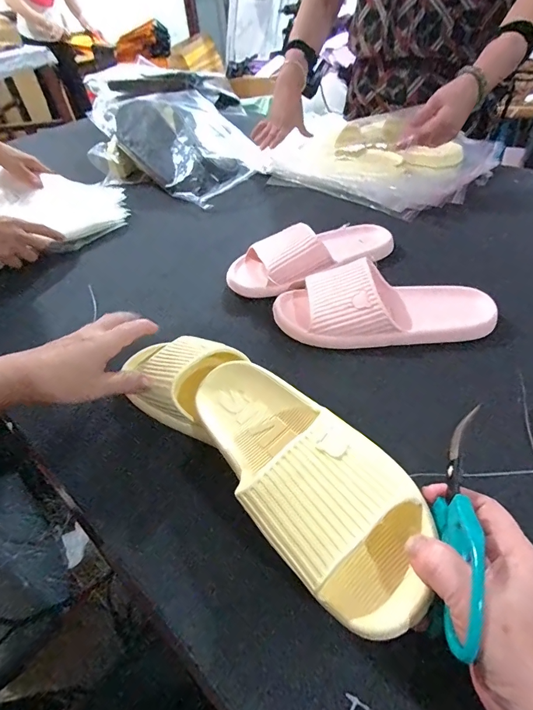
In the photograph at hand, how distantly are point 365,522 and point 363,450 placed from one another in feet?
0.161

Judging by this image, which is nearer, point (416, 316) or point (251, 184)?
point (416, 316)

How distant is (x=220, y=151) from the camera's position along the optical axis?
0.829m

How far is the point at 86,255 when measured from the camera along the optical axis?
67.5 cm

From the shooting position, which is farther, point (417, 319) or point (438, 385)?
point (417, 319)

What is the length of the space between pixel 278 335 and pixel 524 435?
281 millimetres

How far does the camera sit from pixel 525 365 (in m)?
0.428

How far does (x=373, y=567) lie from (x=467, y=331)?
301 millimetres

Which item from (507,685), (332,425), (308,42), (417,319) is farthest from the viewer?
(308,42)

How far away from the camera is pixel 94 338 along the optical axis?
0.358 meters

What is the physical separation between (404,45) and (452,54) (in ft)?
0.321

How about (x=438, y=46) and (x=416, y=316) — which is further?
(x=438, y=46)

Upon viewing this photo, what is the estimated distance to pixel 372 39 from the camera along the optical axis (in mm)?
823

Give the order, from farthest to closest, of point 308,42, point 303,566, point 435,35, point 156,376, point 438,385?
1. point 308,42
2. point 435,35
3. point 438,385
4. point 156,376
5. point 303,566

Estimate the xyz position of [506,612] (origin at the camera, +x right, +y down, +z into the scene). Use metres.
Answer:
(0.123, 0.132, 0.198)

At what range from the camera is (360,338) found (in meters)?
0.454

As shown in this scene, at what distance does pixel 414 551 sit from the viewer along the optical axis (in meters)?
0.237

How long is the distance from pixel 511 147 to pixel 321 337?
1.171 m

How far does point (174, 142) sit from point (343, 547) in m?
0.861

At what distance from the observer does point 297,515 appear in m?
0.247

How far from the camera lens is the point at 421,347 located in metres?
0.449

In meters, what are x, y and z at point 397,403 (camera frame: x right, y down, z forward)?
(0.149, 0.055, 0.438)

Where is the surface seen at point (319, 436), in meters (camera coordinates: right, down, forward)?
(0.037, 0.057, 0.269)
